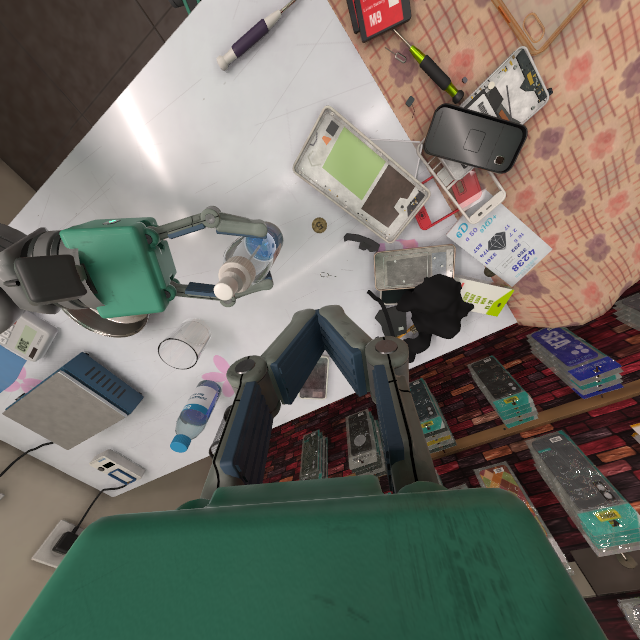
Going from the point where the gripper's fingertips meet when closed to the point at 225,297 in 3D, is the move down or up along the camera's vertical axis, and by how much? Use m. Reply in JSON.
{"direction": "up", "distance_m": 0.023}

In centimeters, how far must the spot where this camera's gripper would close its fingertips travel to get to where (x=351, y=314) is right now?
34.4

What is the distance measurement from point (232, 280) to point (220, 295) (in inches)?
0.53

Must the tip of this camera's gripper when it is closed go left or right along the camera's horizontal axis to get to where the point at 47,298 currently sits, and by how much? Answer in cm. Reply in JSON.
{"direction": "left", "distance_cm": 14.7}

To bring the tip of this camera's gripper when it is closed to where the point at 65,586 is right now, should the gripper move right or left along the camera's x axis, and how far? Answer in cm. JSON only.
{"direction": "left", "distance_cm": 3.6}

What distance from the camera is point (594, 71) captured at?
298 millimetres

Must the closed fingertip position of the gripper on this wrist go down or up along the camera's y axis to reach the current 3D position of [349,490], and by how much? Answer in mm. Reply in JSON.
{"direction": "down", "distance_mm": 22}

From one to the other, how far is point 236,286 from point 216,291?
14 mm

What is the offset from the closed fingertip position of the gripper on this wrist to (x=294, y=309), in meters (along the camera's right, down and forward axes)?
(-0.046, -0.026, 0.337)

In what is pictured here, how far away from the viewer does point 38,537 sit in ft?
2.175

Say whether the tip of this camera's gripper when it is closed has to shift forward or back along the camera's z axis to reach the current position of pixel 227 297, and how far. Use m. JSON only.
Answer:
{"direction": "forward", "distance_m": 0.050}

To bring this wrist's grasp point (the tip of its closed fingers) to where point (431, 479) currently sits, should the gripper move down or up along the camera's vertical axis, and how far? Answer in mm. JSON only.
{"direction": "down", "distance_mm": 29}

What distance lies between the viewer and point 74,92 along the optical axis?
35.80 inches

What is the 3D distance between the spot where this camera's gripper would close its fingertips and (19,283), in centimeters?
17.4

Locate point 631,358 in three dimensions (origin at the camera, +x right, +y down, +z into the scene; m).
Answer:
(0.956, 0.118, 0.795)

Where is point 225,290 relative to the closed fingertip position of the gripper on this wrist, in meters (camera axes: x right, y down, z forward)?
(-0.064, -0.027, 0.047)

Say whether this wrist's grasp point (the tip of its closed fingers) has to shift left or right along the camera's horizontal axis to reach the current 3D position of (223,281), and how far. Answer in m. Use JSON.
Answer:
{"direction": "left", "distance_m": 0.066}

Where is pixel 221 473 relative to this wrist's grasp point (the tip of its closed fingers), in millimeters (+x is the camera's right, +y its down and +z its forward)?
(-26, 32, -60)

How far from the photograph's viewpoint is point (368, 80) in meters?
0.306
